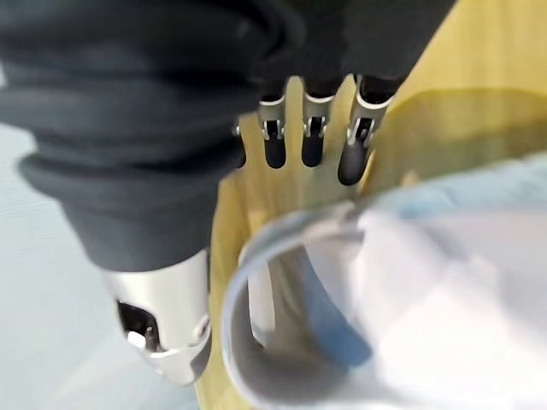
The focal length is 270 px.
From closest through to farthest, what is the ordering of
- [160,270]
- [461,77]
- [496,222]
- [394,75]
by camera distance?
1. [160,270]
2. [394,75]
3. [496,222]
4. [461,77]

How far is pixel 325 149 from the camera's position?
160 millimetres

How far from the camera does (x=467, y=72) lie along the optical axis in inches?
4.51

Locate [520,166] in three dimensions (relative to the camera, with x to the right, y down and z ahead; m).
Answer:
(0.094, -0.019, 0.096)

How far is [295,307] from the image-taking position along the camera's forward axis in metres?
0.164

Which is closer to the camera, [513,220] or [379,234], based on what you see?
[513,220]

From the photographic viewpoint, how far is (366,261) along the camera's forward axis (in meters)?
0.131

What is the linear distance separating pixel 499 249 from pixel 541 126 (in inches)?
2.08

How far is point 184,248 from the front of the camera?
5.6 centimetres

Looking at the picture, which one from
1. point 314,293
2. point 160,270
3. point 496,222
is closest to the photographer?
point 160,270

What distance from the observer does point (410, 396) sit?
0.122 metres

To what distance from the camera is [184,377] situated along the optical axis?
74 millimetres

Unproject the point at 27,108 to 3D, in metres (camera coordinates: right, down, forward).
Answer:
(-0.034, -0.016, 0.038)

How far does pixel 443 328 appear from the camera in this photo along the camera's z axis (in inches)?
4.51

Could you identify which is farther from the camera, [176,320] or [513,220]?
[513,220]

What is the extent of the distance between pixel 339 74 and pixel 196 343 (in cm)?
8.0

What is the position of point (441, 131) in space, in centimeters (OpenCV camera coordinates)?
(8.3, -4.0, 12.4)

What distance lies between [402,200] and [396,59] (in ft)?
0.206

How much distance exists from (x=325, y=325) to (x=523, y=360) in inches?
3.22

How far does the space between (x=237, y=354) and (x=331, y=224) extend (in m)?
0.080

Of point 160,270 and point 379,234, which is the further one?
point 379,234

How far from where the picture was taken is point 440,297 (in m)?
0.114

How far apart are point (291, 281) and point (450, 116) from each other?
116 millimetres
